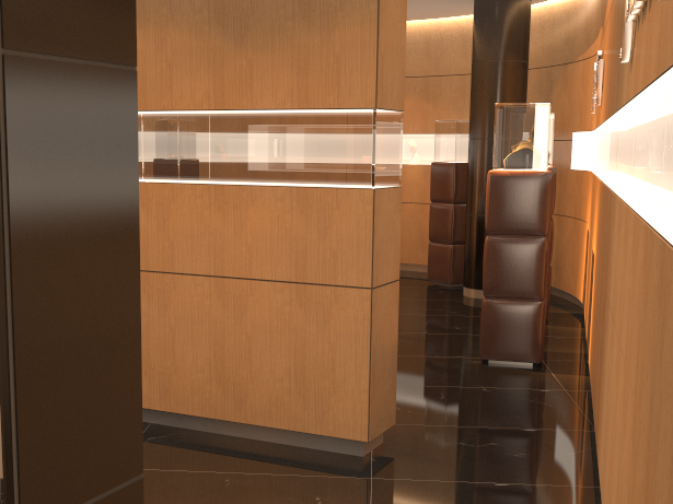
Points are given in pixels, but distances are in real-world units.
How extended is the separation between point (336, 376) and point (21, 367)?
3530 millimetres

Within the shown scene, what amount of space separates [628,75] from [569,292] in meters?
6.84

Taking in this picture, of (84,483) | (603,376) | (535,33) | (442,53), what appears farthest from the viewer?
(442,53)

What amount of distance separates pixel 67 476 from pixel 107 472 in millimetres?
134

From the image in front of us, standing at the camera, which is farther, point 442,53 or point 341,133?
point 442,53

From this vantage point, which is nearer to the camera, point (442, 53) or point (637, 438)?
point (637, 438)

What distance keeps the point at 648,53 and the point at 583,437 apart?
10.2 ft

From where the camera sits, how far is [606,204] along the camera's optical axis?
5.61m

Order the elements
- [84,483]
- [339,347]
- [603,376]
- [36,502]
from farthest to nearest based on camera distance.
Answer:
[339,347], [603,376], [84,483], [36,502]

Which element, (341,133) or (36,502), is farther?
(341,133)

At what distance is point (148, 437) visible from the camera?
5.47m

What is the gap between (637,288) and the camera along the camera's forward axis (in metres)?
3.00

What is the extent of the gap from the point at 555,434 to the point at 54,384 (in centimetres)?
439

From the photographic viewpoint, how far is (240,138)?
5.29m

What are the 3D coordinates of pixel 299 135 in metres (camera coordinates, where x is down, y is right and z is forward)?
(-0.61, -0.20, 5.15)

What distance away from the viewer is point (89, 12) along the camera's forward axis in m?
1.86

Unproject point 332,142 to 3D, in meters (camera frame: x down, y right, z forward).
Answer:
(-0.57, -0.03, 5.08)

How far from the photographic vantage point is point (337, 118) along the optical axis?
5.05 meters

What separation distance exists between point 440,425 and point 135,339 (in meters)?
4.04

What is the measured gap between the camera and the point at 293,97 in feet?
16.8

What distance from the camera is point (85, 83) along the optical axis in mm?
1864

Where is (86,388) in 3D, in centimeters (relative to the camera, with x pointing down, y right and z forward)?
(27, -50, 191)

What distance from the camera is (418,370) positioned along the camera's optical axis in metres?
7.35
